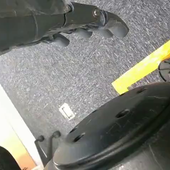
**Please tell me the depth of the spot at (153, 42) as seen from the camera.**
12.8 cm

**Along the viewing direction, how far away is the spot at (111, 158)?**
4.4 cm

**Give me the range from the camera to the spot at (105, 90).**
15.9 cm

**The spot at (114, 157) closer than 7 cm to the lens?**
yes

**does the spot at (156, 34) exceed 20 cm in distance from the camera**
no

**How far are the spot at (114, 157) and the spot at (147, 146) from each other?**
1.0 cm

